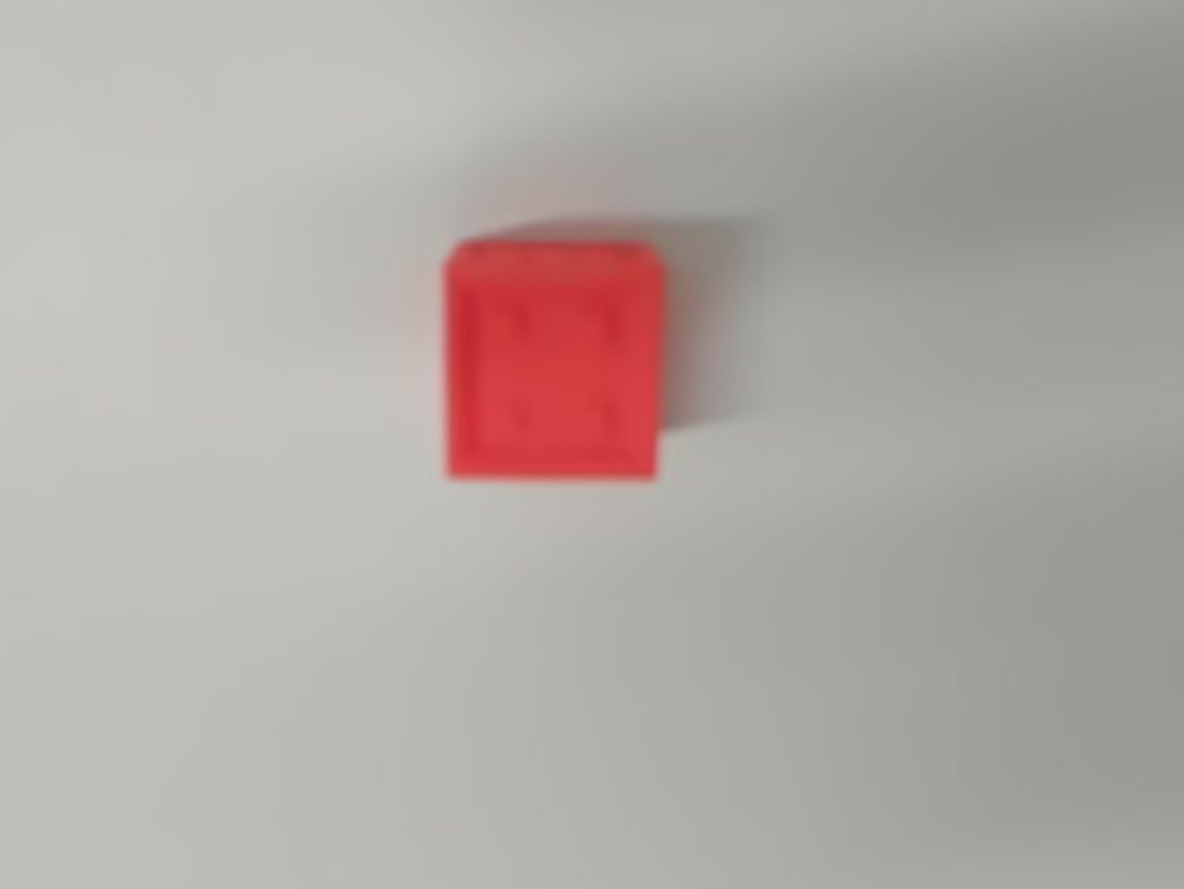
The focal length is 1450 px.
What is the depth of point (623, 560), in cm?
42.3
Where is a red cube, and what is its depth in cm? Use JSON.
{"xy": [551, 322], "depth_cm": 35.4}
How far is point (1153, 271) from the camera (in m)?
0.397
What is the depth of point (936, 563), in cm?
42.2
